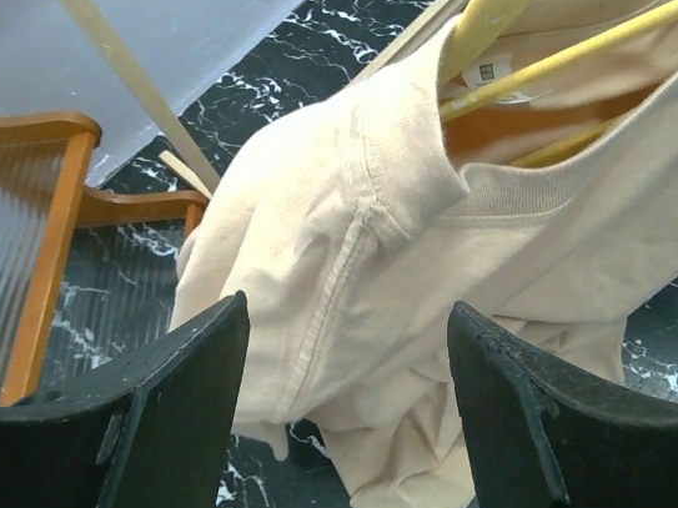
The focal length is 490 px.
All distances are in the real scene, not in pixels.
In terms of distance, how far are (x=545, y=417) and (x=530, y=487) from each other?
0.048 ft

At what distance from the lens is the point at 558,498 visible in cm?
6.8

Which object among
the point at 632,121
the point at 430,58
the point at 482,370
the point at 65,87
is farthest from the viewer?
the point at 65,87

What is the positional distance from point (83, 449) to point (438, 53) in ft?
0.438

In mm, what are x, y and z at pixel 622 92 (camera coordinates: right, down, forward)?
(118, -67, 198)

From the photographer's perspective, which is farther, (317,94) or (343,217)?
(317,94)

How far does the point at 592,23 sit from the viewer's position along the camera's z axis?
18.1cm

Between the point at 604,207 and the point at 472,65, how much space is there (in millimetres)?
87

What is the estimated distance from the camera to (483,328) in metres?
0.115

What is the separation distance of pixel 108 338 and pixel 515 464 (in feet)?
1.641

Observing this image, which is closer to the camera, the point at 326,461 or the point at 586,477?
the point at 586,477

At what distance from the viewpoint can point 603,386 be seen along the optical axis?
0.271 feet

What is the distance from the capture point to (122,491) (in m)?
0.072

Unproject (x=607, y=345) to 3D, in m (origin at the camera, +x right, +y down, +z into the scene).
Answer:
(0.225, 0.077, 0.403)

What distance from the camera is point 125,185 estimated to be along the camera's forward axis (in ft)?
1.924

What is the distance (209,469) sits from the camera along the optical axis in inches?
4.46

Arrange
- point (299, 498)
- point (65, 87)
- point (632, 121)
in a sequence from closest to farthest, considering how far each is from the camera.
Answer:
point (632, 121) < point (299, 498) < point (65, 87)

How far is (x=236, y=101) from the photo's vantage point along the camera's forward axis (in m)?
0.609

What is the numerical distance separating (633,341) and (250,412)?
1.194 feet

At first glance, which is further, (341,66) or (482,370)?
(341,66)

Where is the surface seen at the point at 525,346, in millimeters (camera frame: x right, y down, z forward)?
(39, 20, 103)

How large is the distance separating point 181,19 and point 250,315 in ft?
1.668

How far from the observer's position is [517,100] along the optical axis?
0.194 meters
